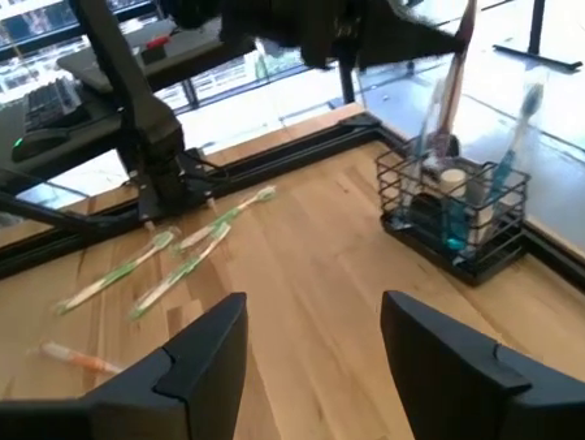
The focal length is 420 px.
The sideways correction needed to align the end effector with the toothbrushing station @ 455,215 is 0.172 m to the right.
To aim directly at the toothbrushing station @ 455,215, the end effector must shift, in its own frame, down.
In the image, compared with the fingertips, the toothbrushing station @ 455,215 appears higher.
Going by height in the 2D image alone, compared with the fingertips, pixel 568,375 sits lower.
